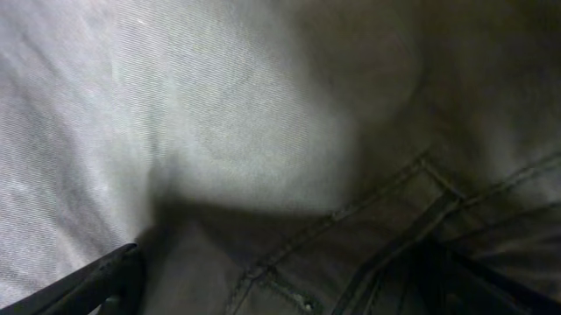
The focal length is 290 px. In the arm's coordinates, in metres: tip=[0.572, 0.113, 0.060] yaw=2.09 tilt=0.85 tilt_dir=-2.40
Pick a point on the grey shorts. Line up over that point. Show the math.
Grey shorts: at (262, 131)
Going straight down, the gripper lands at: (279, 258)
Gap right in the image ≈ -0.001 m
Gap up in the image ≈ 0.038 m
Image right, in the arm's axes = (cos(yaw), sin(yaw)) = (cos(2.09), sin(2.09)) = (-0.496, 0.868)
Image up, in the arm's axes = (-sin(yaw), cos(yaw)) = (-0.868, -0.496)
Move = gap right * image right + gap up * image up = -0.001 * (-0.496, 0.868) + 0.038 * (-0.868, -0.496) = (-0.032, -0.020) m
Target = tip + move = (0.572, 0.113) + (-0.032, -0.020) = (0.540, 0.093) m
Distance to move = sqrt((-0.032)^2 + (-0.020)^2) = 0.038 m
Already lined up (within 0.02 m)? 0.038 >= 0.02, so no
